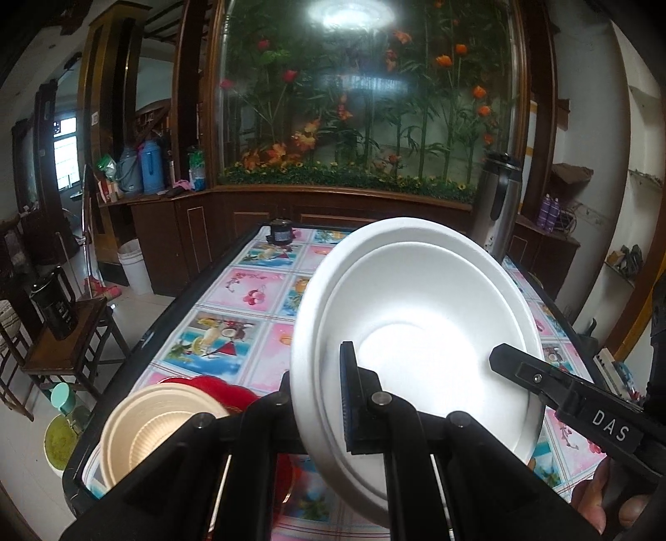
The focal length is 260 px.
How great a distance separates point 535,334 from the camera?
11.6 cm

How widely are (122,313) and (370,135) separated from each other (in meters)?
1.987

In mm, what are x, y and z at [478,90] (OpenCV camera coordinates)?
(827, -1066, 943)

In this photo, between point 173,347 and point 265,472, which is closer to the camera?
point 265,472

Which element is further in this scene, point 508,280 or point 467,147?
point 467,147

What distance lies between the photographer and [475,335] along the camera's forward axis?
142mm

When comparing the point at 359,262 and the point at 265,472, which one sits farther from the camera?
the point at 359,262

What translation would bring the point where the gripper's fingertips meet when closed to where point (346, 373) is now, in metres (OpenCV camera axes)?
(0.006, -0.001, -0.041)

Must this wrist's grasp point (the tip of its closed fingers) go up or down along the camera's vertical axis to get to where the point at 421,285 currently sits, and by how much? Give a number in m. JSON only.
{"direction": "up", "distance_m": 0.032}

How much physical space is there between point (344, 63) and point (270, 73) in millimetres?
392

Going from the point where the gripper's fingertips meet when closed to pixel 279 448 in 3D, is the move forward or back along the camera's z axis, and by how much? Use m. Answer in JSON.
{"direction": "back", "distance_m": 0.066}

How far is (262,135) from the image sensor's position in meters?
1.217

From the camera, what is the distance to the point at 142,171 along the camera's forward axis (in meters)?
1.191

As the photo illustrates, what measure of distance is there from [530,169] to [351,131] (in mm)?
1192

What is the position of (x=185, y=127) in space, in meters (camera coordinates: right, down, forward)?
(-0.880, -0.935, 1.170)

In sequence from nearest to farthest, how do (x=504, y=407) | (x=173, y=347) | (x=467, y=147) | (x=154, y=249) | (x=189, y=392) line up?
(x=504, y=407)
(x=189, y=392)
(x=173, y=347)
(x=467, y=147)
(x=154, y=249)

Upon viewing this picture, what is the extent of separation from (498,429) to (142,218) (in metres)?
1.821

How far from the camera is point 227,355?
33.4cm

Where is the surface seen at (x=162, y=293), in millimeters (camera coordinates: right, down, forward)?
(-1222, 84, 1590)

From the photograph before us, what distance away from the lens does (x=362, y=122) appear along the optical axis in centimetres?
115.0

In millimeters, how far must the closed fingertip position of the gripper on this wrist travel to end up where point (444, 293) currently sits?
75

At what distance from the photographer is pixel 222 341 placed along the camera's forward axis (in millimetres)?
355

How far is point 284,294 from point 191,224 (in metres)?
1.223

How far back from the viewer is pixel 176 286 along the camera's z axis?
154.1 cm

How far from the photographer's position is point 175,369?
298mm

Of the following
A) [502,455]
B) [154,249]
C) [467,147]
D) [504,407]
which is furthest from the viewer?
[154,249]

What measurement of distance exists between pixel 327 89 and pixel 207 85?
26.93 inches
